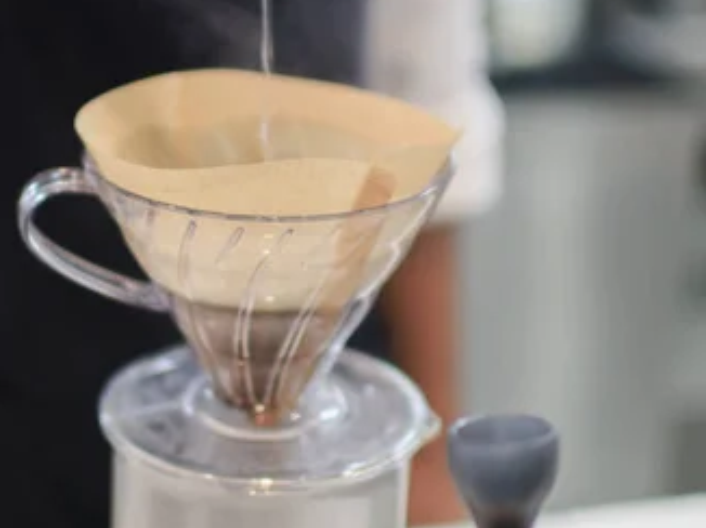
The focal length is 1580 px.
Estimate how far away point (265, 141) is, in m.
0.570
